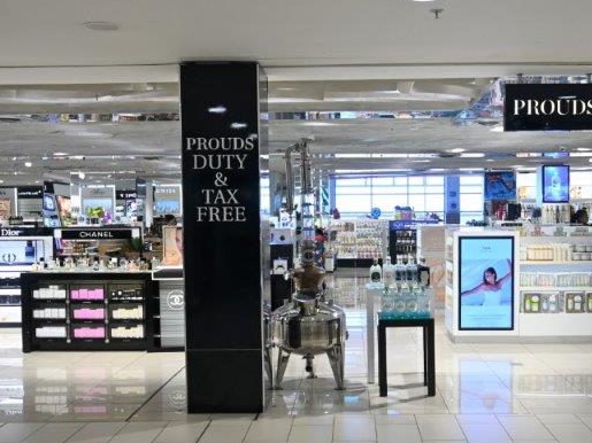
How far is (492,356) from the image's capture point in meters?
7.98

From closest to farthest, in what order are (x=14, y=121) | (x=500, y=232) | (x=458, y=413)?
(x=458, y=413)
(x=500, y=232)
(x=14, y=121)

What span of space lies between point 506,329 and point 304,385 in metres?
3.14

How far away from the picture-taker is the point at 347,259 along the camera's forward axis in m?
18.9

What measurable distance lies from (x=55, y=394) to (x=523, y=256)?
5625mm

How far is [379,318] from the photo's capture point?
6.48 m

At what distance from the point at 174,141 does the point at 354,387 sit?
825 centimetres

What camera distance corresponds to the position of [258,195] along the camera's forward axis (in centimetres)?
610

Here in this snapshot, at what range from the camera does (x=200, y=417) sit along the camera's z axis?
19.6ft

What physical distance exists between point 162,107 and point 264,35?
4343mm

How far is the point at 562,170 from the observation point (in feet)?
55.1

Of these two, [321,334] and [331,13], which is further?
[321,334]

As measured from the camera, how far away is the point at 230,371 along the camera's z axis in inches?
240

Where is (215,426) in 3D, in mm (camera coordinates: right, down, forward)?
(-639, 1649, 5686)

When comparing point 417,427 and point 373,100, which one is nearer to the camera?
point 417,427

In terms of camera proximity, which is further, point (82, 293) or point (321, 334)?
point (82, 293)

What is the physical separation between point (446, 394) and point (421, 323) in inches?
27.2

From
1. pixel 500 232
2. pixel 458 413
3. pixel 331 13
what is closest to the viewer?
pixel 331 13

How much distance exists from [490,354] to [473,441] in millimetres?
3236

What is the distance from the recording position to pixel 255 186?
611cm

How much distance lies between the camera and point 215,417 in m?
5.96

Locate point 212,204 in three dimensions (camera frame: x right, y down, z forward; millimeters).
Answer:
(-709, -139, 6133)

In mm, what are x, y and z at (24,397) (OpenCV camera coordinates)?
(-2541, 1668, 6823)
